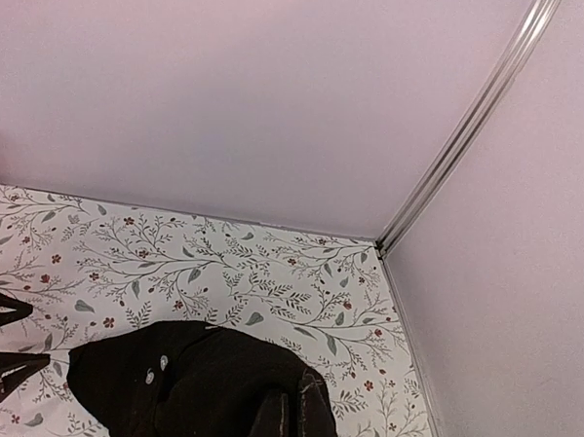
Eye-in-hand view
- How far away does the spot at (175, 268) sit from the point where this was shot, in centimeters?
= 50.1
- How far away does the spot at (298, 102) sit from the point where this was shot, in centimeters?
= 48.2
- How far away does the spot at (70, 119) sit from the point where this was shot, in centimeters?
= 42.9
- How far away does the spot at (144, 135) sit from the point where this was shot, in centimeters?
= 47.9
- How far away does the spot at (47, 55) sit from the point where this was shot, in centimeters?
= 35.0
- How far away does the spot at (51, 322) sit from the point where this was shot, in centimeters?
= 35.8
